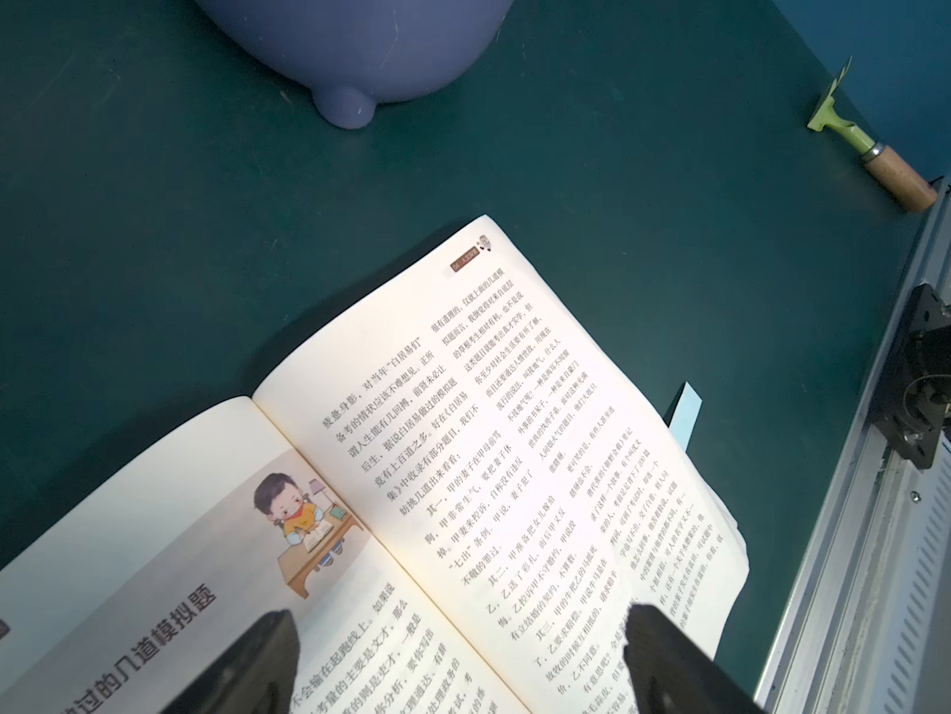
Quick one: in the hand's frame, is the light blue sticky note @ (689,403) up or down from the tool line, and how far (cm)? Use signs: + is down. 5.2
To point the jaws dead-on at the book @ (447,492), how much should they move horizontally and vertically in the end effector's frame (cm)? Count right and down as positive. [-0.8, 4.1]
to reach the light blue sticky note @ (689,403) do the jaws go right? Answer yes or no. yes
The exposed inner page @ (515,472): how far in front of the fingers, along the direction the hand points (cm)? 9.1
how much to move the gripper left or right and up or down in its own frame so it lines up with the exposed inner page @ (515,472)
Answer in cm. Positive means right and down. [2.5, 4.3]
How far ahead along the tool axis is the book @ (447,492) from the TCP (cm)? 7.6
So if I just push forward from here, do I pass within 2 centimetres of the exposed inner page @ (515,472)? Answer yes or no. no
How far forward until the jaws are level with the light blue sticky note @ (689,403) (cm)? 16.7
